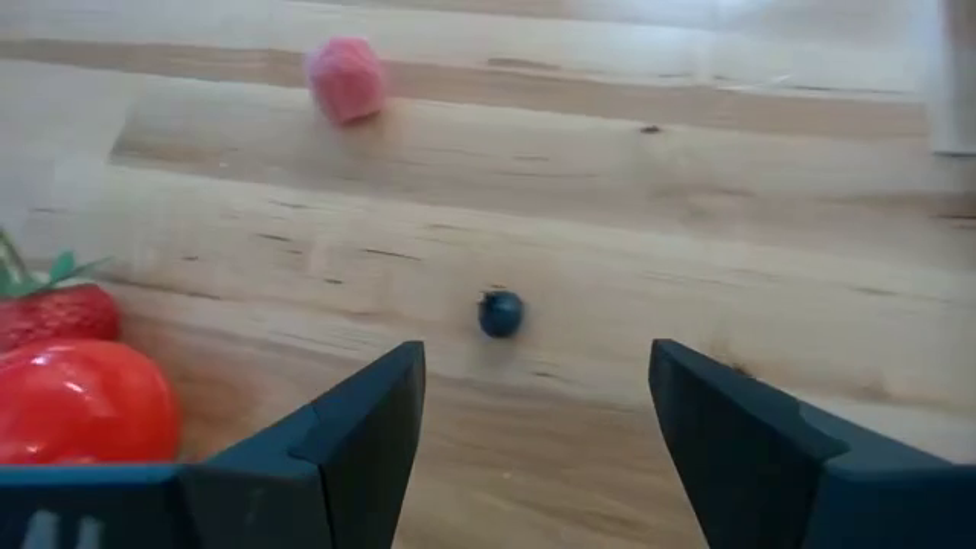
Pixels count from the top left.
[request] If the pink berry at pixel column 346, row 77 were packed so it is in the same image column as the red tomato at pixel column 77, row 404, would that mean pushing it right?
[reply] no
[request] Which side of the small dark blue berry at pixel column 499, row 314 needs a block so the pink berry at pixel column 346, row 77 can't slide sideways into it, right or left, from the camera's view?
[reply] left
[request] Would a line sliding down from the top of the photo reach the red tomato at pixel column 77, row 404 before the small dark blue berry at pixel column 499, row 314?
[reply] no
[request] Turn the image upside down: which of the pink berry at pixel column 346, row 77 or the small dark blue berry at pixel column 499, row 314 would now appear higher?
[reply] the small dark blue berry
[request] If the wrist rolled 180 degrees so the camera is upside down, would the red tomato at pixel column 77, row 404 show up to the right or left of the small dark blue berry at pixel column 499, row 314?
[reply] right
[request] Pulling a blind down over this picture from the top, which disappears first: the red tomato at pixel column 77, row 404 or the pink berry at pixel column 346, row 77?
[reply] the pink berry
